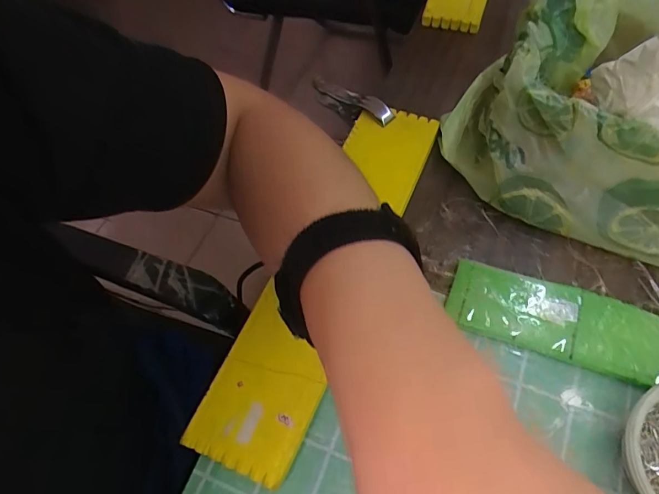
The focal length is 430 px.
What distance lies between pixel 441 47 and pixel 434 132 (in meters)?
0.148

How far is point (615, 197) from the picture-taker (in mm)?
321

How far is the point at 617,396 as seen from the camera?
11.93 inches

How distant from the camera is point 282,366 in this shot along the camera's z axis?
13.12 inches

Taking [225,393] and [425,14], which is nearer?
[225,393]

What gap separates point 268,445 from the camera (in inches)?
12.23

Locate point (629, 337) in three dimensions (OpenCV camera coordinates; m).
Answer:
(0.227, 0.069, 0.307)

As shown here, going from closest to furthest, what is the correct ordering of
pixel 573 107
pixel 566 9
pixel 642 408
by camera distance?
pixel 642 408 → pixel 573 107 → pixel 566 9

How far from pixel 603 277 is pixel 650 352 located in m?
0.070

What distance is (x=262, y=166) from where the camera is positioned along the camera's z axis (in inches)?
12.14

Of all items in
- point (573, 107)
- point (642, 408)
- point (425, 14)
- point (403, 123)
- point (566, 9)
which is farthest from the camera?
point (425, 14)

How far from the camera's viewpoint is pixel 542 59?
0.321 metres

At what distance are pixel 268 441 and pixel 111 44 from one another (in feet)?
0.859

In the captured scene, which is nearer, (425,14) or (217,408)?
(217,408)

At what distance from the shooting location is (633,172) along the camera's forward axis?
0.300 m

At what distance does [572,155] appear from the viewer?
319mm

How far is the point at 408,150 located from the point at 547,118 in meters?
0.189

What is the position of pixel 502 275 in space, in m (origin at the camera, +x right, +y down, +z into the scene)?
(0.141, 0.023, 0.341)

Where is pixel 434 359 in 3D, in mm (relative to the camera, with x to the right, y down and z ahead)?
(41, 44, 166)

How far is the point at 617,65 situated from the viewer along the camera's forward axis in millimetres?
292

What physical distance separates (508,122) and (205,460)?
34.3 centimetres

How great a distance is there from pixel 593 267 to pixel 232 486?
330 millimetres

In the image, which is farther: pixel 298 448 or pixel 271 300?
pixel 271 300
